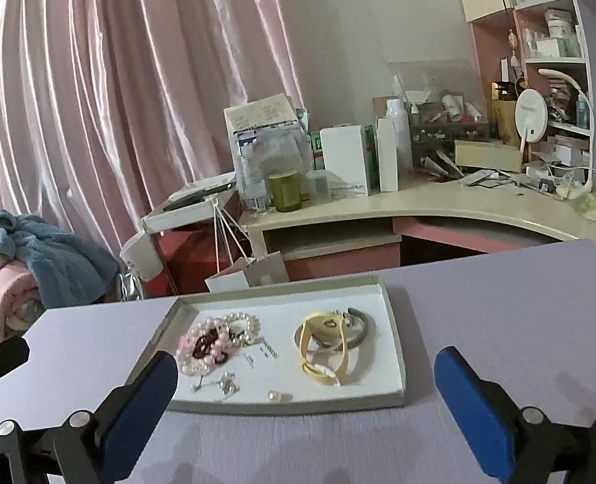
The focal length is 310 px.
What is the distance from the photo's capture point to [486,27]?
0.816 m

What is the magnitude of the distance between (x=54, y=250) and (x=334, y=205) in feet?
3.251

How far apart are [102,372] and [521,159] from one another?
3.632 ft

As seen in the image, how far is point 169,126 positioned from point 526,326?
1.138 metres

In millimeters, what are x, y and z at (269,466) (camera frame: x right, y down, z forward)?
(-25, 184, 205)

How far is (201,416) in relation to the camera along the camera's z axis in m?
0.263

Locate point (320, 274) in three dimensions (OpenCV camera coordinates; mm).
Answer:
(59, 86, 814)

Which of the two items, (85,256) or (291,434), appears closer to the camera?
(291,434)

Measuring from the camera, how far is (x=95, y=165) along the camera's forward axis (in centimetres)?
96.7

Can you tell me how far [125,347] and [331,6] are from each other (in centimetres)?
114.5

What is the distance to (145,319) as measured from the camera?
1.463 feet

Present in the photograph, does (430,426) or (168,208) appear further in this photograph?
(168,208)

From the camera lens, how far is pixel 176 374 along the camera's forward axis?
0.103 m

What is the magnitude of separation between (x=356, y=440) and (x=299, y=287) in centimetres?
22.5

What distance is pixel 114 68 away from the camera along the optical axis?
83.8 cm

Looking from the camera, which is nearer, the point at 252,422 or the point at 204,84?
the point at 252,422

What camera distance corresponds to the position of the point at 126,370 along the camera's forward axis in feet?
1.115

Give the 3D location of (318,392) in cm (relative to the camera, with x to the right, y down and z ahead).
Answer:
(1.9, 14.4, 27.1)

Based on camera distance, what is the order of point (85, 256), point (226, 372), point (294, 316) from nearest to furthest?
point (226, 372), point (294, 316), point (85, 256)

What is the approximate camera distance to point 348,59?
3.075 feet

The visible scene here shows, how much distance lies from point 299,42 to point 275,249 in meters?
0.670

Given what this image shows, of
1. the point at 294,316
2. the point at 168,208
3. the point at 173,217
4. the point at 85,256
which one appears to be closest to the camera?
the point at 294,316

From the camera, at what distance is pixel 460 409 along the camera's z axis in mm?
79
